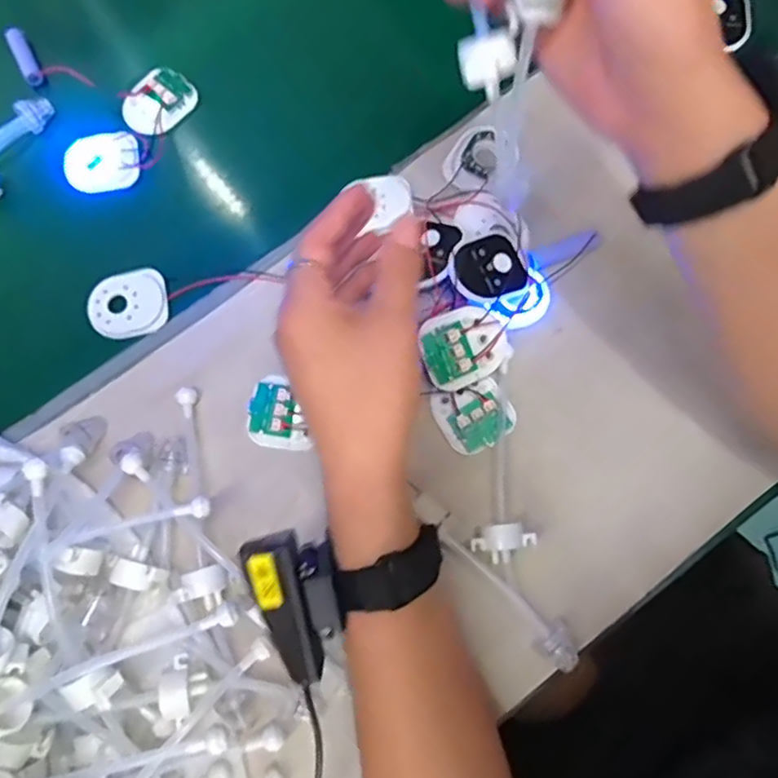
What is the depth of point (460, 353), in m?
0.403
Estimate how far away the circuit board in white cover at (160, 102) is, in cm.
49.7
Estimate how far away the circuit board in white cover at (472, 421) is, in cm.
41.8
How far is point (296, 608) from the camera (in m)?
0.291
